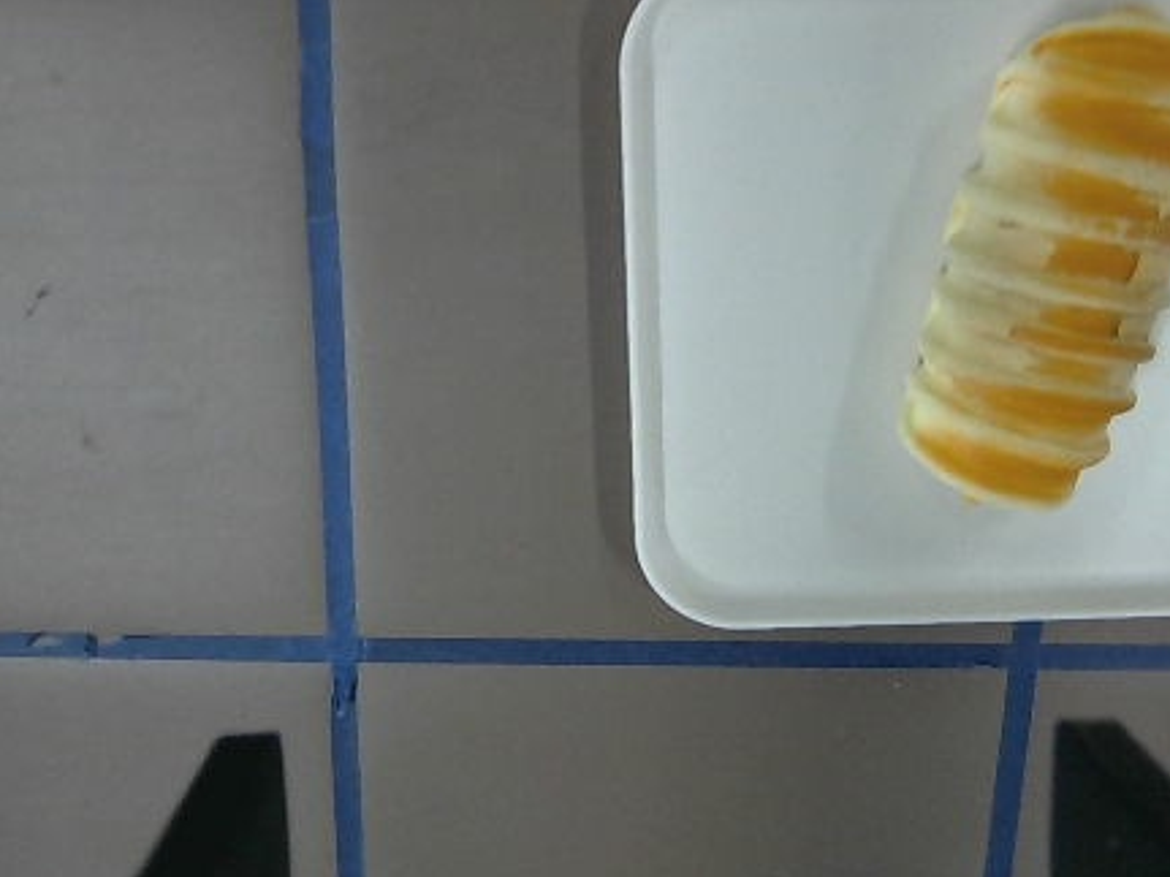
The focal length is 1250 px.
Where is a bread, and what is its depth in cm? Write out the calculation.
Location: (1070, 224)
Opposite edges: (977, 500), (1145, 15)
Size in pixels = √((1145 − 977)² + (500 − 15)²) = 513 px
True size ≈ 14.7 cm
Distance from the camera = focal length × true size / size in pixels = 1250 × 14.7 / 513 = 35.8 cm
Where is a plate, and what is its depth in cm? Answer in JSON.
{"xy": [807, 82], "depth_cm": 38.1}
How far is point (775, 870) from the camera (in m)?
0.462
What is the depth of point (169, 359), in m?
0.412
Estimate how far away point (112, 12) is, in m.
0.382
